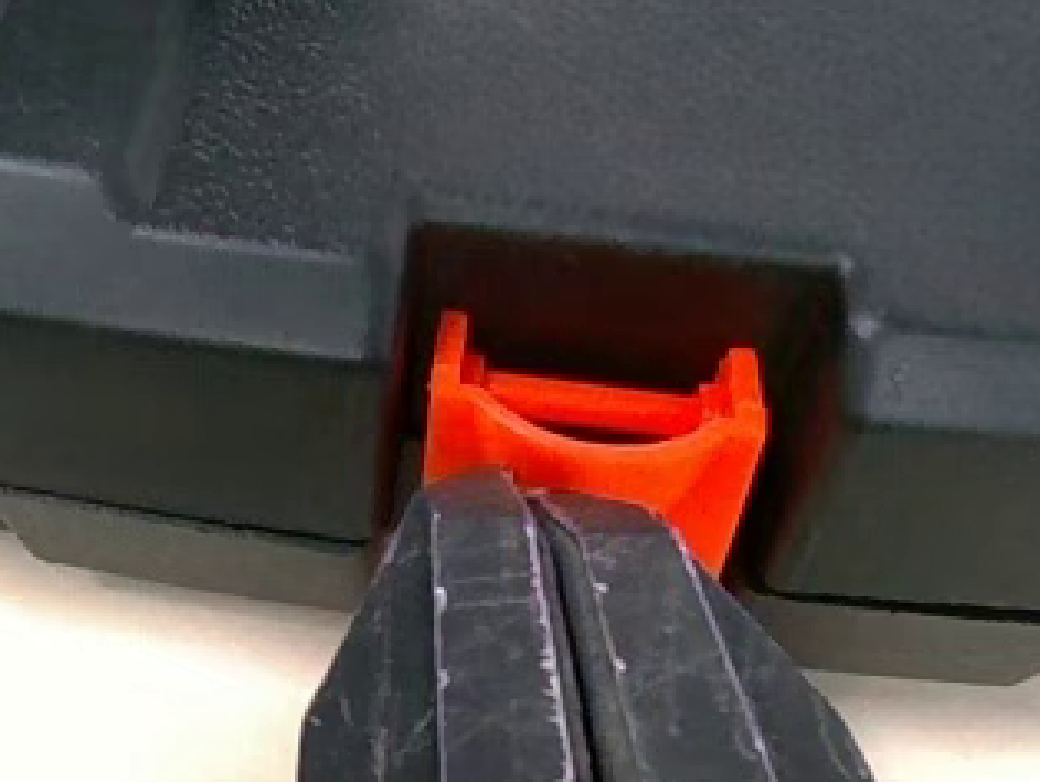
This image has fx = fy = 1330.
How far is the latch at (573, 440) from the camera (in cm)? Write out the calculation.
Real span ≈ 2.5 cm
Edge pixels: (425, 422), (760, 464)
Apparent span = sqrt((760 - 425)^2 + (464 - 422)^2) = 338 px
Distance = focal length * real span / apparent span = 1330 * 2.5 / 338 = 9.8 cm
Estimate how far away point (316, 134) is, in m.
0.105
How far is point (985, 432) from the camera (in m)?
0.097
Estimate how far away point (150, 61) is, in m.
0.107
